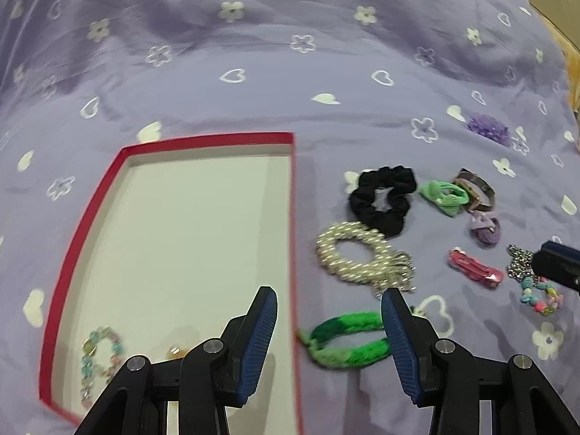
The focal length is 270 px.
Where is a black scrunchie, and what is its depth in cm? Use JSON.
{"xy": [399, 178], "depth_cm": 25.4}
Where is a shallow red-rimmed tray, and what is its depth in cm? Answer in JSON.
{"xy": [187, 224], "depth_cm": 22.7}
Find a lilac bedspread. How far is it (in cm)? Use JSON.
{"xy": [369, 46], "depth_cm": 42.8}
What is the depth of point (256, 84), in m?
0.340
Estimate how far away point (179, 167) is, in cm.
26.8
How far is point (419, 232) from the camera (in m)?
0.254
